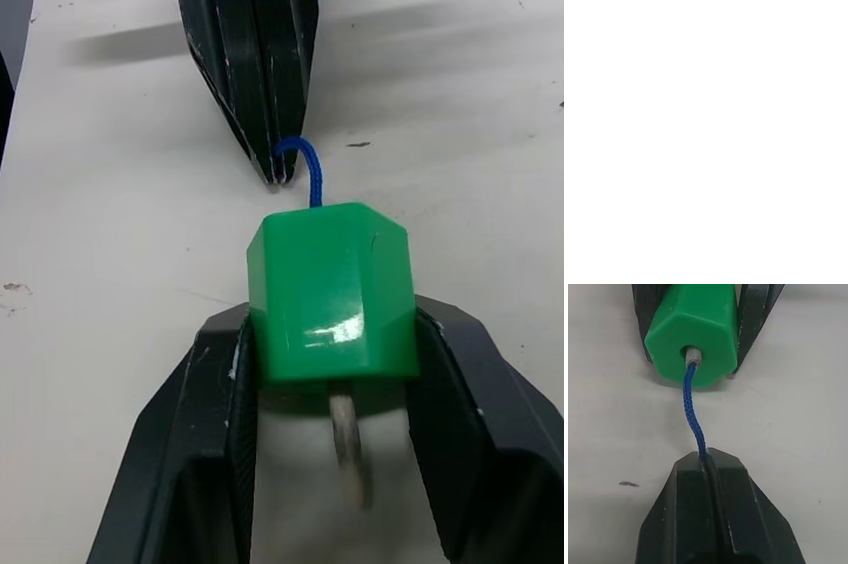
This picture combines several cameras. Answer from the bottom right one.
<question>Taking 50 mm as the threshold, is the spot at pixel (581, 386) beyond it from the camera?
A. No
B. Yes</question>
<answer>B</answer>
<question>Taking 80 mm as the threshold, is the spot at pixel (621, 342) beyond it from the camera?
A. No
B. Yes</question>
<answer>B</answer>
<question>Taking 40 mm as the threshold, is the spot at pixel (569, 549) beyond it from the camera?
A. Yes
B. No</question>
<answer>A</answer>
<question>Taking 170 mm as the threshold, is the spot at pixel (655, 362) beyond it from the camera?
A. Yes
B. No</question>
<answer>B</answer>
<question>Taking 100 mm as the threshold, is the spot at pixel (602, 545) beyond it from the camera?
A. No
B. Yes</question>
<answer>A</answer>
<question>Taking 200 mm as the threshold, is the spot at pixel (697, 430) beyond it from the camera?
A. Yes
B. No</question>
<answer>B</answer>
